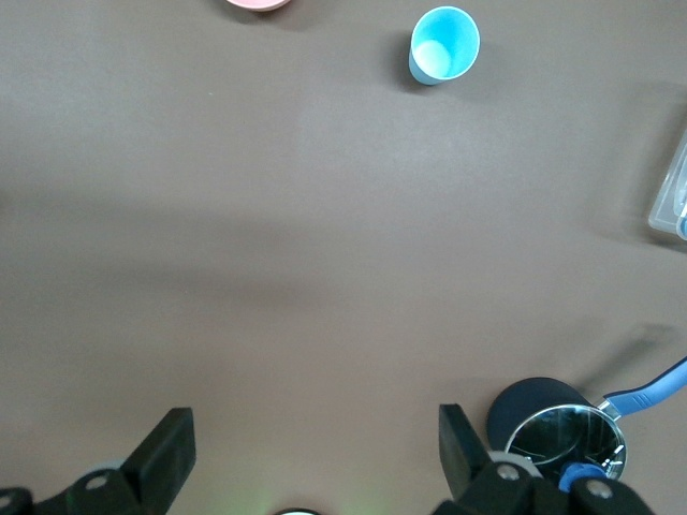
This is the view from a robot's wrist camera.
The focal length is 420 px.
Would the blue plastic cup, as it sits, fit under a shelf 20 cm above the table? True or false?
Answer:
True
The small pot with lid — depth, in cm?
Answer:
Around 59.6 cm
